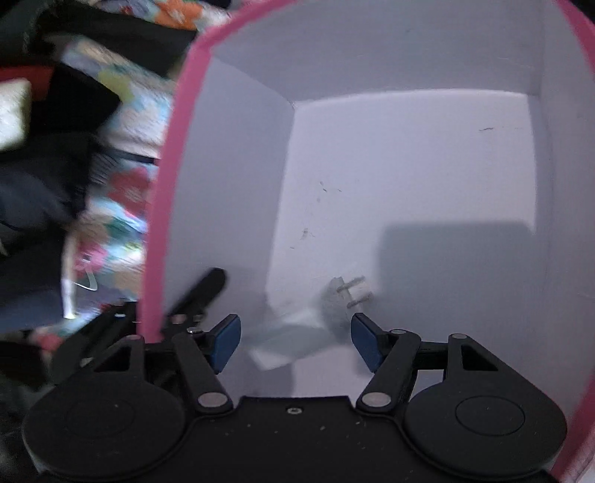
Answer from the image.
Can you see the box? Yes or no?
yes
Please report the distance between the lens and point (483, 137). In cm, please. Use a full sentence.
The estimated depth of point (483, 137) from the camera is 12.0 centimeters.
